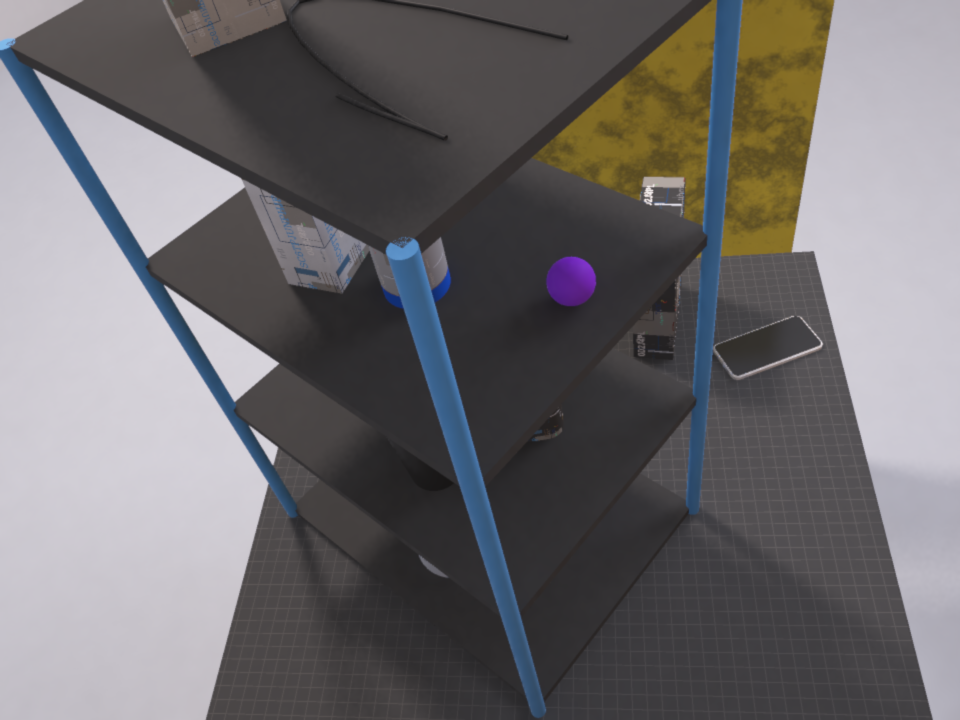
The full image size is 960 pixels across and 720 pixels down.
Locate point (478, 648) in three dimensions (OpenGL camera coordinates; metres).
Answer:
(-0.002, -0.338, -1.009)

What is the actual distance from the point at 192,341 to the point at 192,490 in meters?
1.458

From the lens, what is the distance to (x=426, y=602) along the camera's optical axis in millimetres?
1056

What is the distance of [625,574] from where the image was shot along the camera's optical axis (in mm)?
1041

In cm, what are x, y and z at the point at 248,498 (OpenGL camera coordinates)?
(-59.3, -35.5, -220.4)

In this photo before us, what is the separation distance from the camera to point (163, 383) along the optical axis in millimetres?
2512

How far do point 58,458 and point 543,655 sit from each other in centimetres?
186.9

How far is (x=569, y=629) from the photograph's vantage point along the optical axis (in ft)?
3.306

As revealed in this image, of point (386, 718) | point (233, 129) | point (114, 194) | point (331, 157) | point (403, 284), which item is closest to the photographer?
point (403, 284)

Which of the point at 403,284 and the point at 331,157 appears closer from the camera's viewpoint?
the point at 403,284

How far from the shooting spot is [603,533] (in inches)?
42.54

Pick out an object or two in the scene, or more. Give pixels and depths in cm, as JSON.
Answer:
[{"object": "ball", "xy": [571, 281], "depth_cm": 67.8}]

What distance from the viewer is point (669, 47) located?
1.284m

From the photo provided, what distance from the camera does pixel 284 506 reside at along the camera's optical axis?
3.799 feet

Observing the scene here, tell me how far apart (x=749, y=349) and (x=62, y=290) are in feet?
7.910

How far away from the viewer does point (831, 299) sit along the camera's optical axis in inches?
92.05

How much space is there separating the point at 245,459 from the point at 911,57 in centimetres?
258.5

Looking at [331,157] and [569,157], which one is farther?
[569,157]
